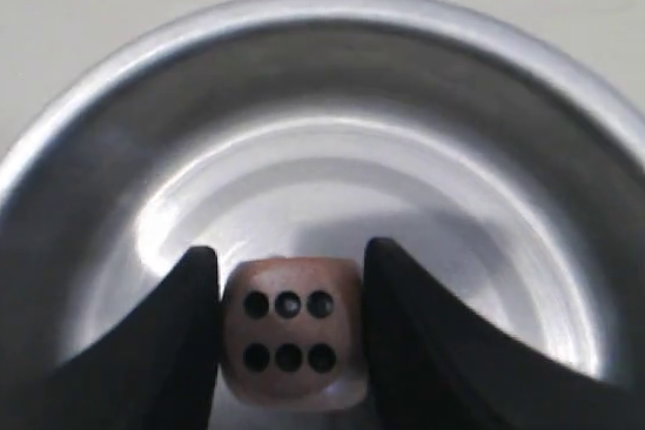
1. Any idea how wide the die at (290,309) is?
2.6cm
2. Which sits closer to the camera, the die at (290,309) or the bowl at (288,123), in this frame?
the die
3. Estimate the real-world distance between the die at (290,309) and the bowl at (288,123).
7.0cm
